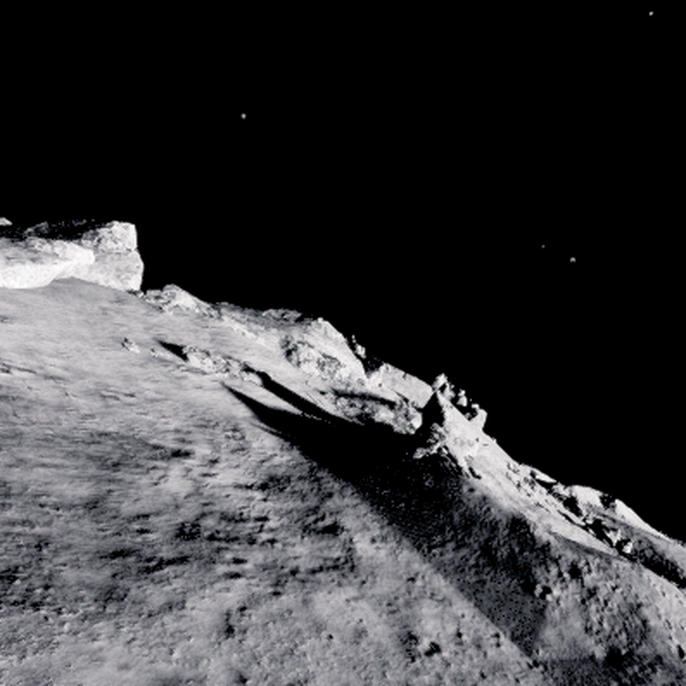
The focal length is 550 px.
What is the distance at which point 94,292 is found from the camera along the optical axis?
119 ft

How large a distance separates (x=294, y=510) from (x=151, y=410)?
26.2ft

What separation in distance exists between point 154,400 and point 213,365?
930 cm

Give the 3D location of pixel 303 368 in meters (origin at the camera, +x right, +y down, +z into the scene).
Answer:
(-3.27, 2.32, 44.29)

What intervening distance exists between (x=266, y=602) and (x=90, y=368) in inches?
625

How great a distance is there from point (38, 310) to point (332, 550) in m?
20.3

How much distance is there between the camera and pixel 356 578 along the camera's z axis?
46.7ft

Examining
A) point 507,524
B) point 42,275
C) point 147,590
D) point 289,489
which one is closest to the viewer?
point 147,590

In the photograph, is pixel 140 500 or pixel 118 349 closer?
pixel 140 500

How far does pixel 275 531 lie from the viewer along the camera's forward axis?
1541 cm

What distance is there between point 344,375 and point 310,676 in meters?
37.7

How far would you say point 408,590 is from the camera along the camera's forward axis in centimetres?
1453

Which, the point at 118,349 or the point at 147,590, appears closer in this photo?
the point at 147,590

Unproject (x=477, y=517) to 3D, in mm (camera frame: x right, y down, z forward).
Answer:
(5169, 6844, 21141)

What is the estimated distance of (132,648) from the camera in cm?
749

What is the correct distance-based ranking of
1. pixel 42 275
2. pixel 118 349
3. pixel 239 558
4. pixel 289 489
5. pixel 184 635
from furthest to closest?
pixel 42 275 → pixel 118 349 → pixel 289 489 → pixel 239 558 → pixel 184 635

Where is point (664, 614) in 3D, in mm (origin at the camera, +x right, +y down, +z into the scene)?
(10705, 9156, 18341)

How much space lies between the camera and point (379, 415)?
39.9 metres

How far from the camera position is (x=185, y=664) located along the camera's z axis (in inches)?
301

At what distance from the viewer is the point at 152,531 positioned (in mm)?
12212

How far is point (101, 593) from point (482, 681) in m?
7.89

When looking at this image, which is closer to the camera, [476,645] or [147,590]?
[147,590]

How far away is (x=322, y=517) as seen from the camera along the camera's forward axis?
17895 millimetres
